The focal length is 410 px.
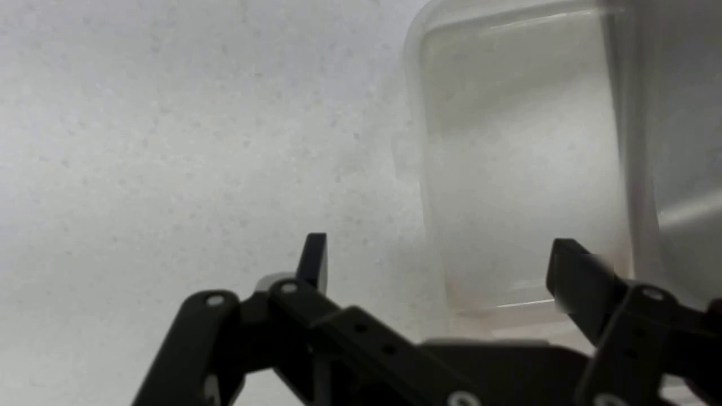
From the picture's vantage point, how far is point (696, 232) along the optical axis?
0.23m

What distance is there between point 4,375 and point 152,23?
259 mm

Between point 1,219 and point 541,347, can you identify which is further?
point 1,219

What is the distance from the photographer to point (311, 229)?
0.763 ft

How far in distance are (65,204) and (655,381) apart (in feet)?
0.89

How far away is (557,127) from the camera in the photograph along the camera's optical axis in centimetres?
20.9

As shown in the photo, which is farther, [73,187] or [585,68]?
[73,187]

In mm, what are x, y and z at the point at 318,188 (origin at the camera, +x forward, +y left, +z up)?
(223, 24, 9)

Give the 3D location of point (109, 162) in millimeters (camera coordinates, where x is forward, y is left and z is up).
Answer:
(221, 135, 23)

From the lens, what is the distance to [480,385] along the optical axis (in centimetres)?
8.0

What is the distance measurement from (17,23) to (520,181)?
10.23 inches

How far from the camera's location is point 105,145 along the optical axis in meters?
0.22

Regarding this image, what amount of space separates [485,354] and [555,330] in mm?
190

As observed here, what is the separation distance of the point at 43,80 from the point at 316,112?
13.6 centimetres

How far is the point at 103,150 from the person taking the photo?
0.22m

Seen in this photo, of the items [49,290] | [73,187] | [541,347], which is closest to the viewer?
[541,347]

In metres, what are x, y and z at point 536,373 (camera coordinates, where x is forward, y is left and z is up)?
(0.087, -0.036, -0.035)

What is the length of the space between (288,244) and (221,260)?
0.135 feet

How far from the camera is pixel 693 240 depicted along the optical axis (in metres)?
0.23

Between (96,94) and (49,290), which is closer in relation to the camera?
(96,94)

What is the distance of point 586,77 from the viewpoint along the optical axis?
0.20m

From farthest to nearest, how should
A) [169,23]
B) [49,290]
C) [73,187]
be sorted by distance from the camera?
[49,290] > [73,187] > [169,23]

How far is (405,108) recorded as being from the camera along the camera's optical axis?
0.21m
